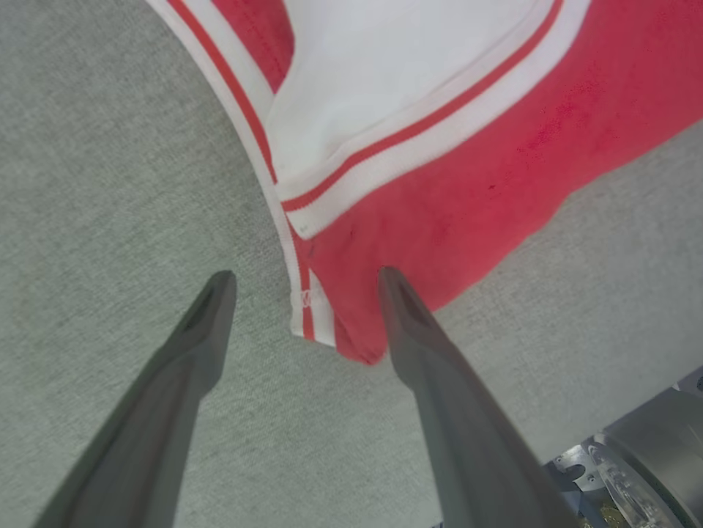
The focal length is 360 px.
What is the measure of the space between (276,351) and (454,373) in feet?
0.27

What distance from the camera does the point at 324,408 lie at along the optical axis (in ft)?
0.48

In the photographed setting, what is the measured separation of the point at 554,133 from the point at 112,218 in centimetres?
15.3

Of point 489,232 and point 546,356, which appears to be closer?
point 489,232

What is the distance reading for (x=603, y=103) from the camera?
0.12 meters

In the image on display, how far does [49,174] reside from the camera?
0.11 metres

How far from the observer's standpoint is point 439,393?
0.07 meters

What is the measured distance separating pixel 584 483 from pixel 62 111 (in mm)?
627

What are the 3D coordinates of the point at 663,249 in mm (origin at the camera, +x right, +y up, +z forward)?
(130, 6, 152)

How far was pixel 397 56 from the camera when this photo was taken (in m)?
0.10

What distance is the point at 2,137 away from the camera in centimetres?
10.3

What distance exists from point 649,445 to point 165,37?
1.619 feet

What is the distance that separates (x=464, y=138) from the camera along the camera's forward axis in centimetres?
11.5

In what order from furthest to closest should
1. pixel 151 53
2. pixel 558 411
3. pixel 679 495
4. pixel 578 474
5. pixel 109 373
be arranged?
pixel 578 474
pixel 679 495
pixel 558 411
pixel 109 373
pixel 151 53

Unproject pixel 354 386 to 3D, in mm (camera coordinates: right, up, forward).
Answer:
(1, -49, 146)

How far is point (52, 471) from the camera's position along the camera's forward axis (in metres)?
0.14

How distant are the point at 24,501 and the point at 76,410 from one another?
0.06m

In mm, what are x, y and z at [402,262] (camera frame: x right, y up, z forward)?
(18, 1, 128)

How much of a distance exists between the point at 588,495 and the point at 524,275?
49.8cm

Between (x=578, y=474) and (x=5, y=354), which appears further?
(x=578, y=474)

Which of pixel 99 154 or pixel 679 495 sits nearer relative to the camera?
pixel 99 154

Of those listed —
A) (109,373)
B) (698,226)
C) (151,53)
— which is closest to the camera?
(151,53)

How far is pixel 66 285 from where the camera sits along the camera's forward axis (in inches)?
4.59
